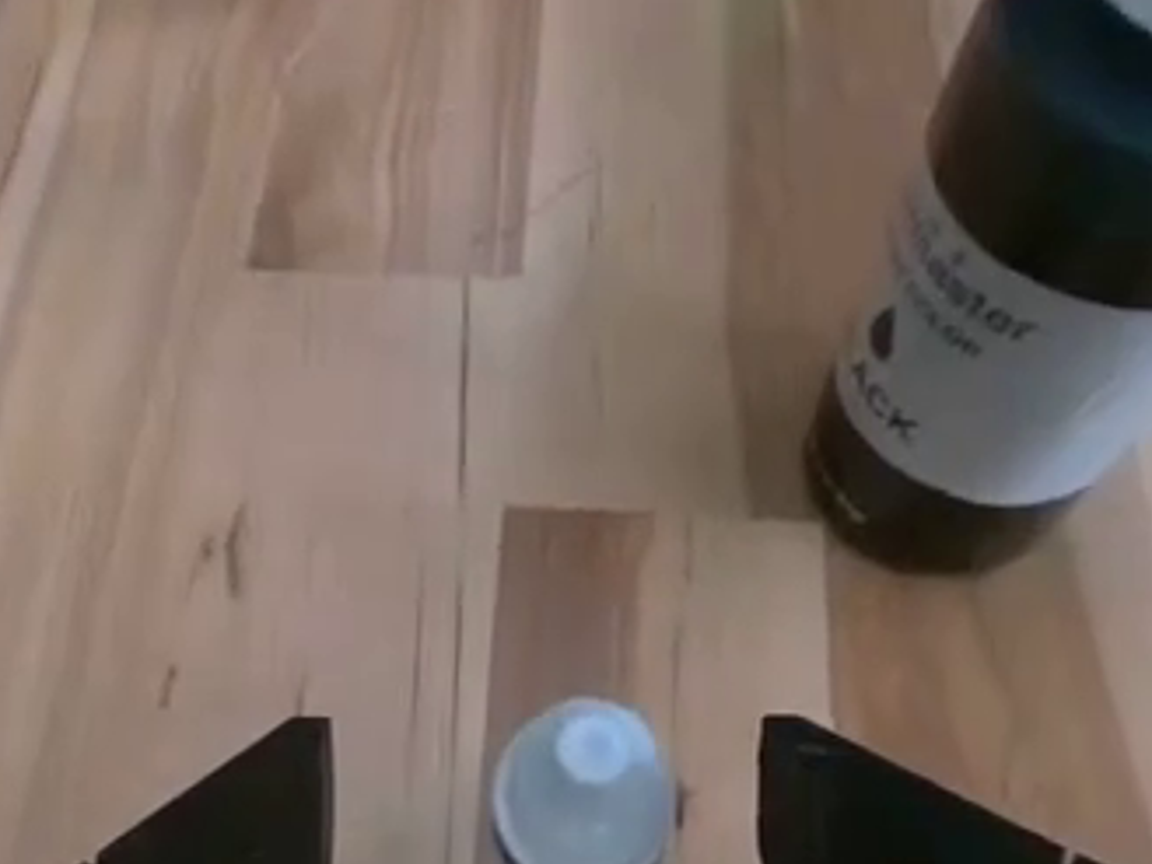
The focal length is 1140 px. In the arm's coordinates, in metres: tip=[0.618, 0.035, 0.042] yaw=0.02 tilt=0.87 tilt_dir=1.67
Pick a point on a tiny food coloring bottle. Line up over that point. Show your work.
Tiny food coloring bottle: pixel (1052, 267)
Where the gripper would land: (556, 835)
Offset right in the image ≈ 0.046 m
Offset up in the image ≈ 0.034 m
Image right, in the arm's axes = (cos(yaw), sin(yaw)) = (cos(0.02), sin(0.02)) = (1.000, 0.020)
Image up, in the arm's axes = (-sin(yaw), cos(yaw)) = (-0.020, 1.000)
Move = offset right × image right + offset up × image up = 0.046 × (1.000, 0.020) + 0.034 × (-0.020, 1.000) = (0.045, 0.035) m
New position = tip + move = (0.618, 0.035) + (0.045, 0.035) = (0.663, 0.070) m
Distance to move = √(0.045² + 0.035²) = 0.057 m
Lined up before moving (within 0.02 m)? 0.057 ≥ 0.02, so no
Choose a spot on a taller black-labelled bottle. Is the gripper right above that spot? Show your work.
Taller black-labelled bottle: pixel (1132, 218)
Where the gripper would land: (556, 835)
Offset right in the image ≈ 0.049 m
Offset up in the image ≈ 0.032 m
Image right, in the arm's axes = (cos(yaw), sin(yaw)) = (cos(0.02), sin(0.02)) = (1.000, 0.020)
Image up, in the arm's axes = (-sin(yaw), cos(yaw)) = (-0.020, 1.000)
Move = offset right × image right + offset up × image up = 0.049 × (1.000, 0.020) + 0.032 × (-0.020, 1.000) = (0.048, 0.033) m
New position = tip + move = (0.618, 0.035) + (0.048, 0.033) = (0.666, 0.068) m
Distance to move = √(0.048² + 0.033²) = 0.058 m
Lined up (within 0.02 m)? 0.058 ≥ 0.02, so no
